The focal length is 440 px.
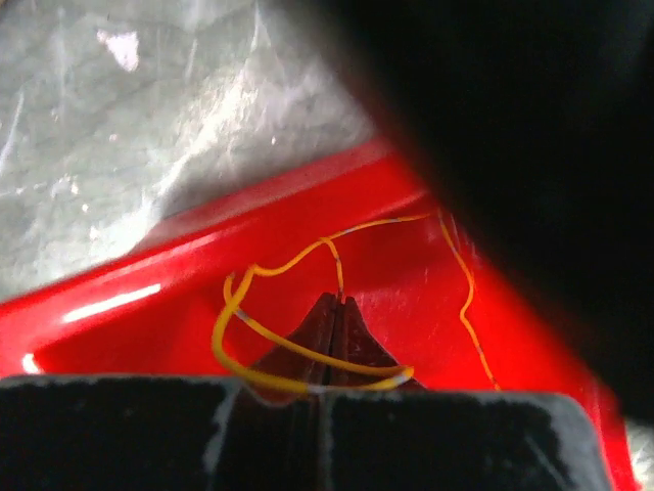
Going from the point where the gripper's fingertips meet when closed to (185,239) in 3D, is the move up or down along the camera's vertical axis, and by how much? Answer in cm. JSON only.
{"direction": "up", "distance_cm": 1.9}

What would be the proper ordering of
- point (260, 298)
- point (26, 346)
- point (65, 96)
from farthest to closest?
point (260, 298) > point (65, 96) > point (26, 346)

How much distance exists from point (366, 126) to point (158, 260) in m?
0.092

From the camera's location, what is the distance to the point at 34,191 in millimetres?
152

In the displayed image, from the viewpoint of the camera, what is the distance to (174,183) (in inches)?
6.05

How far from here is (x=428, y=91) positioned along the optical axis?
0.147 meters

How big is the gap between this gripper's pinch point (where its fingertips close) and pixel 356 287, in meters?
0.024

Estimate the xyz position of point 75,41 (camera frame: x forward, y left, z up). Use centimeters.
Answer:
(13.7, 7.5, 6.1)

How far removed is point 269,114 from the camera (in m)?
0.147

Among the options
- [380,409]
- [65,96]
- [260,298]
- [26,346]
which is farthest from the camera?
[260,298]

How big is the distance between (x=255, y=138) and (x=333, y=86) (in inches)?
1.22

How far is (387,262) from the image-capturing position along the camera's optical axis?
0.169m

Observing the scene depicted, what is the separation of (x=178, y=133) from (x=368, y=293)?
3.49 inches

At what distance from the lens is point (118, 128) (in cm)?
14.6

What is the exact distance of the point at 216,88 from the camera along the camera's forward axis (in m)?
0.144

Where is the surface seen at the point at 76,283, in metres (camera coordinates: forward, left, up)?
(0.082, 0.045, -0.007)

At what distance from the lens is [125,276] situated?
83mm

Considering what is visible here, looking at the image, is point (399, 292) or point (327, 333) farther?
point (399, 292)

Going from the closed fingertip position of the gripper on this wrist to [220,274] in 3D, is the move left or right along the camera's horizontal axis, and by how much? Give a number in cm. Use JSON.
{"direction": "left", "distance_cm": 2.6}

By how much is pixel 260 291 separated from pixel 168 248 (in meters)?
0.086

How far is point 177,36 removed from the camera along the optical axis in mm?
138

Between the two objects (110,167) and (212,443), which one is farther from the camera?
(110,167)

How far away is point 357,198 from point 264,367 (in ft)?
0.121

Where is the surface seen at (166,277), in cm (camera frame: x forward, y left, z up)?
(8.4, 3.0, -0.6)

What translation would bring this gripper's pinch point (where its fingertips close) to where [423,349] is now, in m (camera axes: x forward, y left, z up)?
(0.033, -0.035, -0.025)

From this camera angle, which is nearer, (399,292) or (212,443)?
(212,443)

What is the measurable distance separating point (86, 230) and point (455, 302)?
0.457 feet
